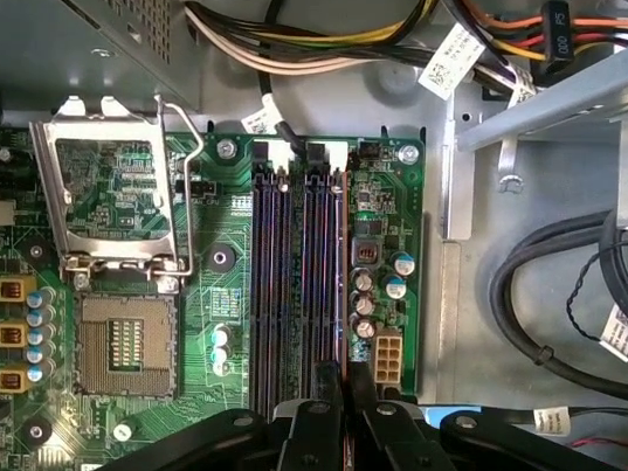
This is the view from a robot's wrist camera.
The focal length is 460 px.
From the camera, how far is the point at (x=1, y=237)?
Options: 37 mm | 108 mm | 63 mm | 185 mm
185 mm

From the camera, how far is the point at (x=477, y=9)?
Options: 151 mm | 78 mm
151 mm

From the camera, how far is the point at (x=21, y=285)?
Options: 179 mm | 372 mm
179 mm

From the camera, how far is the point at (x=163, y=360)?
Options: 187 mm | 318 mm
187 mm

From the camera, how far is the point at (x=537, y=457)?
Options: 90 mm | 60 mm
90 mm

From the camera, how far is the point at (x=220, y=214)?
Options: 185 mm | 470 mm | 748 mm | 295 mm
185 mm

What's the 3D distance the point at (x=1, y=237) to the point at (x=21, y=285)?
23 mm

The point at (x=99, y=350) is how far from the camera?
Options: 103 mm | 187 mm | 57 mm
187 mm

